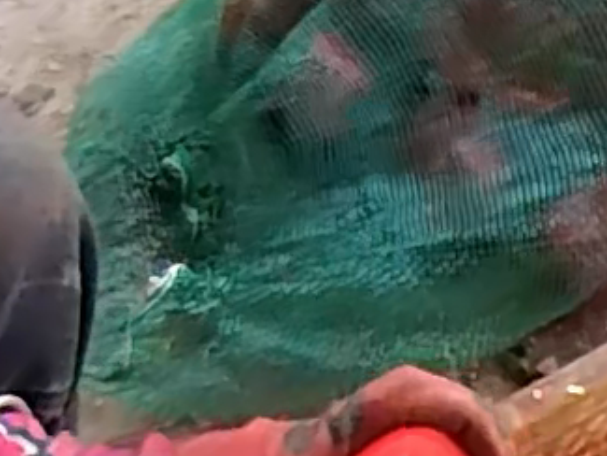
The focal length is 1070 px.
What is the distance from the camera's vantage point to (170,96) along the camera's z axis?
0.98m

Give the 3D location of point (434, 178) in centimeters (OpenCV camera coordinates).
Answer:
(10.8, -4.2, 89.0)

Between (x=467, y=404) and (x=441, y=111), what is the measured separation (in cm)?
58.9

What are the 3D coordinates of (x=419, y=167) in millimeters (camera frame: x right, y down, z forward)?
(96, -51, 897)

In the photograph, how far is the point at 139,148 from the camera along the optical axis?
3.159 ft

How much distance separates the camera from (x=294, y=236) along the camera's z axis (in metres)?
0.87

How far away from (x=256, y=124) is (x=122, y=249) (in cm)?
15.8

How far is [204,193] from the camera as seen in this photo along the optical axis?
914 millimetres

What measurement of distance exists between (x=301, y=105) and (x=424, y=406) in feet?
1.87

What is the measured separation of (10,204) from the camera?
1.348 feet

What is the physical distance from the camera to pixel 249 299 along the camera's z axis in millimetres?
827

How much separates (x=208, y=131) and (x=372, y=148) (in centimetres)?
14.3

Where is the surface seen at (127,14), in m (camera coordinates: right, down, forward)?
(-0.181, -0.220, 1.088)

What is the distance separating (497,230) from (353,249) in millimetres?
111

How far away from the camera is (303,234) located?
86.8cm

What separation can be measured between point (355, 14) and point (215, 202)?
7.81 inches

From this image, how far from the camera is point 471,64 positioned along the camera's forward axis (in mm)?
909

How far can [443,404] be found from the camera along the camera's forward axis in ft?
1.11
